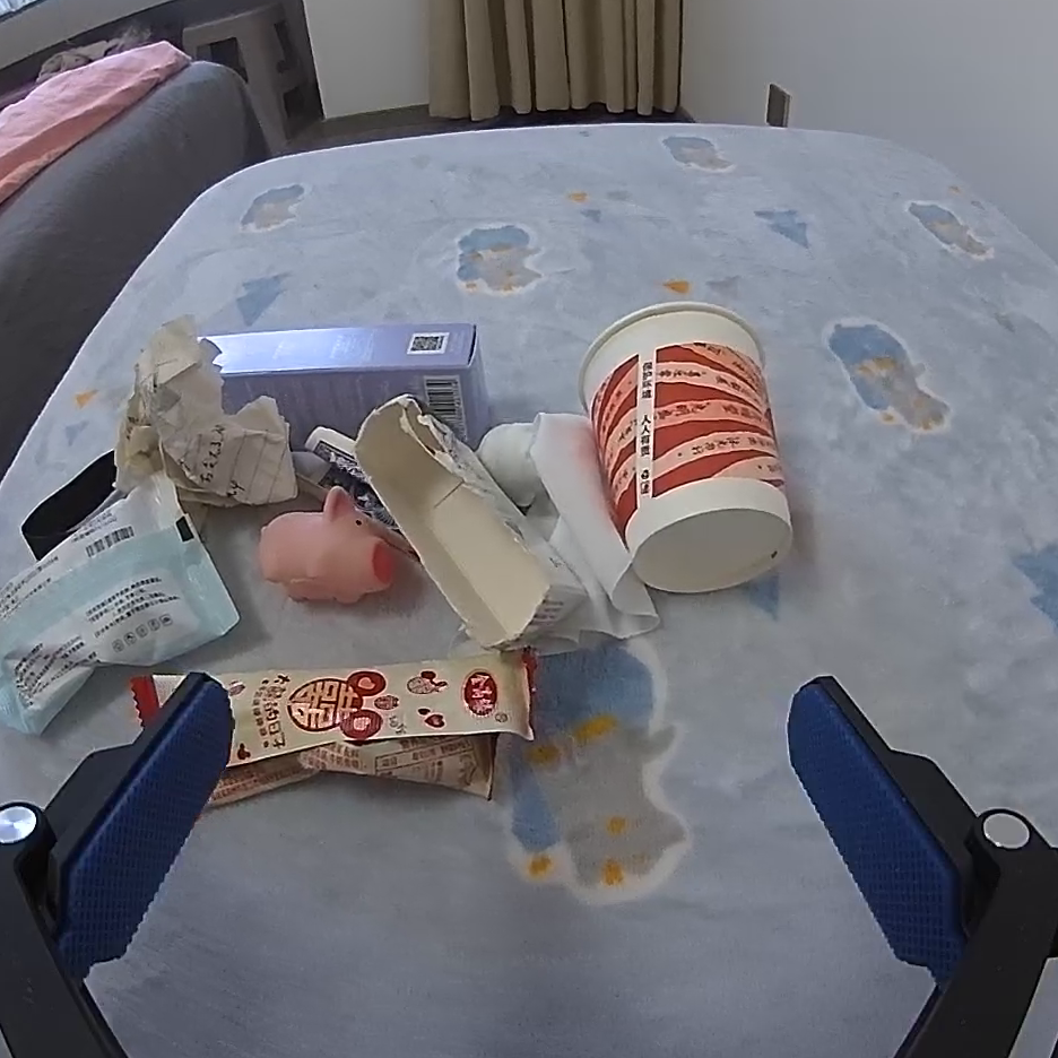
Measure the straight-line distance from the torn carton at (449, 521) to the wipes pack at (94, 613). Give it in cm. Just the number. 13.2
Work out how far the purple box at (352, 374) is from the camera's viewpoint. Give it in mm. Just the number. 265
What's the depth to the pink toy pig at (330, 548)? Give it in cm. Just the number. 22.0
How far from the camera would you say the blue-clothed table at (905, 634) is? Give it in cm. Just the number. 21.3
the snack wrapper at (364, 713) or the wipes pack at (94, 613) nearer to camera snack wrapper
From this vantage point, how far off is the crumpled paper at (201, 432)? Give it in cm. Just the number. 23.1
